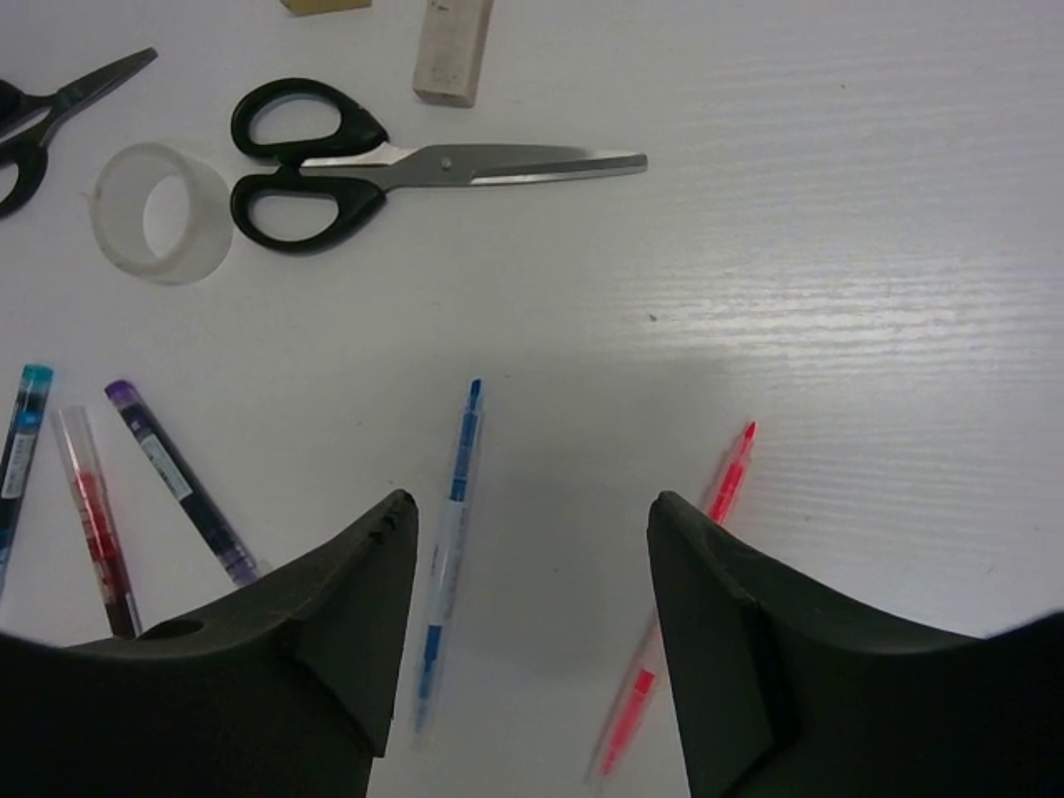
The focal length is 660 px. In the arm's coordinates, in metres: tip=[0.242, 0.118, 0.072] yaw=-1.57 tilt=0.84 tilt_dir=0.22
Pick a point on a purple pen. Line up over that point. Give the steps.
Purple pen: at (175, 482)
Where the gripper would land: (590, 462)
Offset right in the image ≈ -0.167 m
Offset up in the image ≈ -0.011 m
Image right, in the arm's axes = (cos(yaw), sin(yaw)) = (cos(-1.57), sin(-1.57)) = (0.001, -1.000)
Image up, in the arm's axes = (-sin(yaw), cos(yaw)) = (1.000, 0.001)
Move = offset right · image right + offset up · image up = -0.167 · (0.001, -1.000) + (-0.011) · (1.000, 0.001) = (-0.011, 0.167) m
New position = tip + move = (0.242, 0.118) + (-0.011, 0.167) = (0.231, 0.285) m
Distance to move = √((-0.011)² + 0.167²) = 0.167 m
Lined up before the move (within 0.02 m)? 0.167 ≥ 0.02, so no
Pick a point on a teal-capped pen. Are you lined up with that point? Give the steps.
Teal-capped pen: at (20, 433)
Where the gripper would land: (590, 462)
Offset right in the image ≈ -0.245 m
Offset up in the image ≈ 0.009 m
Image right, in the arm's axes = (cos(yaw), sin(yaw)) = (cos(-1.57), sin(-1.57)) = (0.001, -1.000)
Image up, in the arm's axes = (-sin(yaw), cos(yaw)) = (1.000, 0.001)
Move = offset right · image right + offset up · image up = -0.245 · (0.001, -1.000) + 0.009 · (1.000, 0.001) = (0.009, 0.245) m
New position = tip + move = (0.242, 0.118) + (0.009, 0.245) = (0.251, 0.363) m
Distance to move = √(0.009² + 0.245²) = 0.245 m
Lined up (within 0.02 m)? 0.245 ≥ 0.02, so no
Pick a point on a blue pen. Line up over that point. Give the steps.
Blue pen: at (451, 532)
Where the gripper would land: (590, 462)
Offset right in the image ≈ -0.051 m
Offset up in the image ≈ -0.027 m
Image right, in the arm's axes = (cos(yaw), sin(yaw)) = (cos(-1.57), sin(-1.57)) = (0.001, -1.000)
Image up, in the arm's axes = (-sin(yaw), cos(yaw)) = (1.000, 0.001)
Move = offset right · image right + offset up · image up = -0.051 · (0.001, -1.000) + (-0.027) · (1.000, 0.001) = (-0.027, 0.051) m
New position = tip + move = (0.242, 0.118) + (-0.027, 0.051) = (0.215, 0.169) m
Distance to move = √((-0.027)² + 0.051²) = 0.058 m
Lined up before the move (within 0.02 m)? 0.058 ≥ 0.02, so no
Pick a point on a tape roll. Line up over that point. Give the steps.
Tape roll: at (160, 233)
Where the gripper would land: (590, 462)
Offset right in the image ≈ -0.176 m
Offset up in the image ≈ 0.091 m
Image right, in the arm's axes = (cos(yaw), sin(yaw)) = (cos(-1.57), sin(-1.57)) = (0.001, -1.000)
Image up, in the arm's axes = (-sin(yaw), cos(yaw)) = (1.000, 0.001)
Move = offset right · image right + offset up · image up = -0.176 · (0.001, -1.000) + 0.091 · (1.000, 0.001) = (0.091, 0.176) m
New position = tip + move = (0.242, 0.118) + (0.091, 0.176) = (0.333, 0.294) m
Distance to move = √(0.091² + 0.176²) = 0.198 m
Lined up before the move (within 0.02 m)? 0.198 ≥ 0.02, so no
